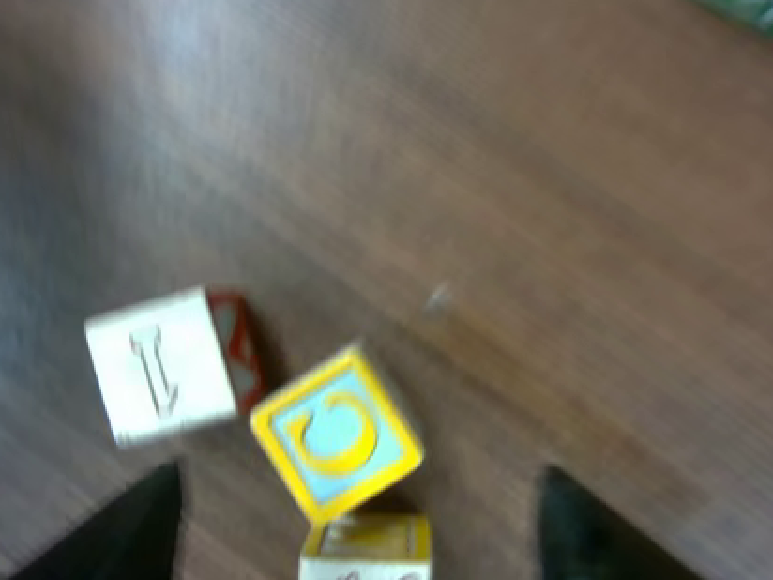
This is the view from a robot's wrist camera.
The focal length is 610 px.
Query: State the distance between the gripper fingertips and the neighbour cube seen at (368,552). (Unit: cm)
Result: 5.1 cm
